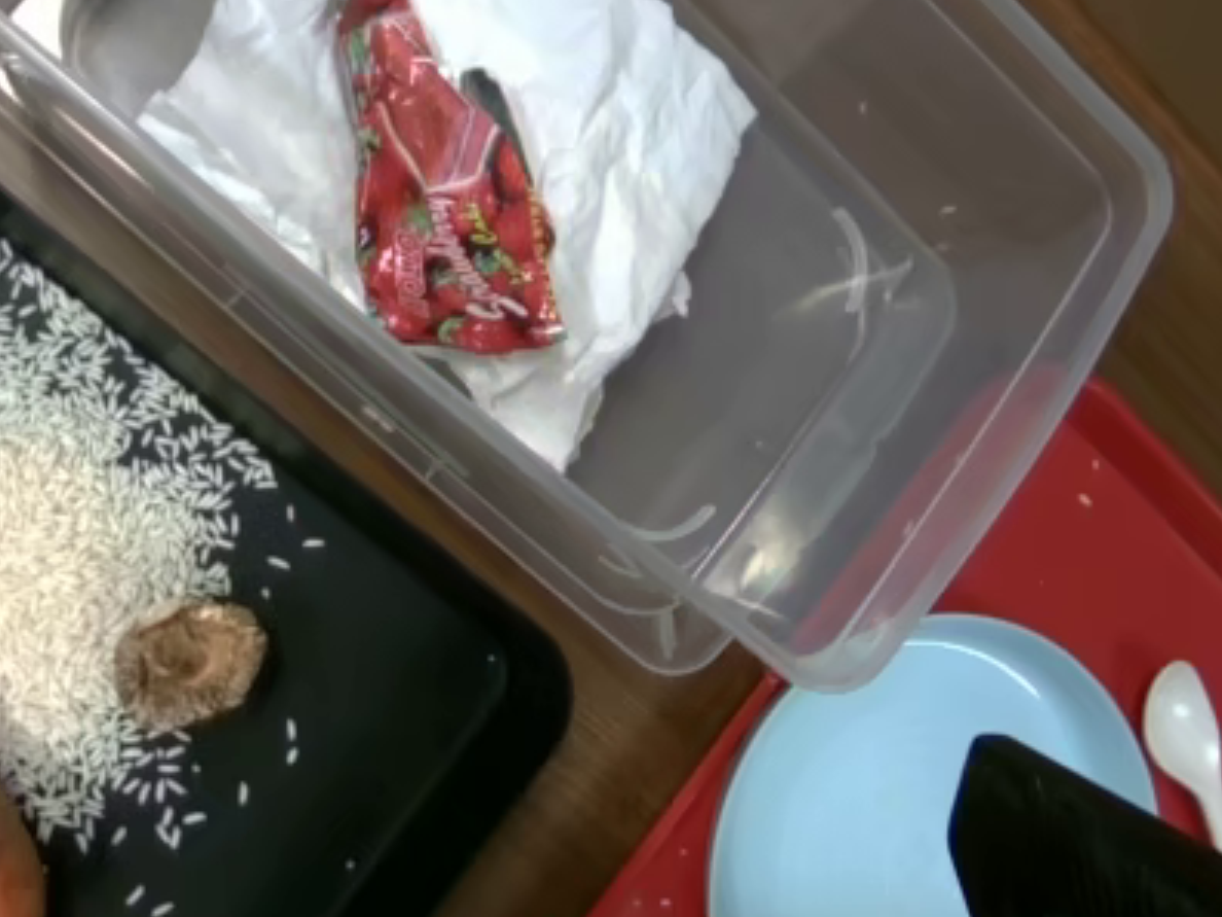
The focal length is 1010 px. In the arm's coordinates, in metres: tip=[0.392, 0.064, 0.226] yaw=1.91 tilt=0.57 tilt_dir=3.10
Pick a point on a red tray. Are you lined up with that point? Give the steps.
Red tray: at (1115, 560)
Where the gripper would land: (303, 582)
Error right in the picture ≈ 0.319 m
Error up in the picture ≈ 0.007 m
Picture right, in the arm's axes = (cos(yaw), sin(yaw)) = (cos(1.91), sin(1.91)) = (-0.333, 0.943)
Picture up, in the arm's axes = (-sin(yaw), cos(yaw)) = (-0.943, -0.333)
Move = error right × picture right + error up × picture up = 0.319 × (-0.333, 0.943) + 0.007 × (-0.943, -0.333) = (-0.113, 0.298) m
Target = tip + move = (0.392, 0.064) + (-0.113, 0.298) = (0.279, 0.362) m
Distance to move = √((-0.113)² + 0.298²) = 0.319 m
Lined up (within 0.02 m)? 0.319 ≥ 0.02, so no
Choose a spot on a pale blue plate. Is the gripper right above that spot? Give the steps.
Pale blue plate: at (834, 896)
Where the gripper would land: (303, 582)
Error right in the picture ≈ 0.192 m
Error up in the picture ≈ -0.114 m
Picture right, in the arm's axes = (cos(yaw), sin(yaw)) = (cos(1.91), sin(1.91)) = (-0.333, 0.943)
Picture up, in the arm's axes = (-sin(yaw), cos(yaw)) = (-0.943, -0.333)
Move = error right × picture right + error up × picture up = 0.192 × (-0.333, 0.943) + (-0.114) × (-0.943, -0.333) = (0.044, 0.219) m
Target = tip + move = (0.392, 0.064) + (0.044, 0.219) = (0.436, 0.283) m
Distance to move = √(0.044² + 0.219²) = 0.223 m
Lined up (within 0.02 m)? 0.223 ≥ 0.02, so no
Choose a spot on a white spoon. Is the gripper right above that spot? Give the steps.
White spoon: at (1186, 742)
Where the gripper would land: (303, 582)
Error right in the picture ≈ 0.342 m
Error up in the picture ≈ -0.064 m
Picture right, in the arm's axes = (cos(yaw), sin(yaw)) = (cos(1.91), sin(1.91)) = (-0.333, 0.943)
Picture up, in the arm's axes = (-sin(yaw), cos(yaw)) = (-0.943, -0.333)
Move = error right × picture right + error up × picture up = 0.342 × (-0.333, 0.943) + (-0.064) × (-0.943, -0.333) = (-0.054, 0.344) m
Target = tip + move = (0.392, 0.064) + (-0.054, 0.344) = (0.338, 0.408) m
Distance to move = √((-0.054)² + 0.344²) = 0.348 m
Lined up (within 0.02 m)? 0.348 ≥ 0.02, so no
